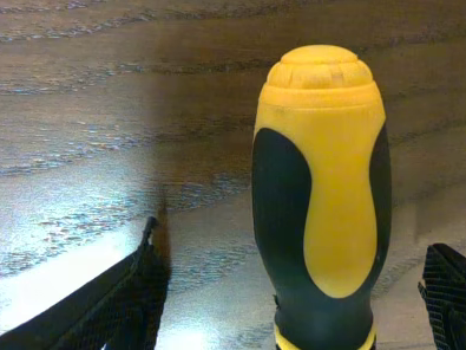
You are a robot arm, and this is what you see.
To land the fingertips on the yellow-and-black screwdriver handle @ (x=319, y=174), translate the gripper 6 mm right, 34 mm up and 9 mm back.
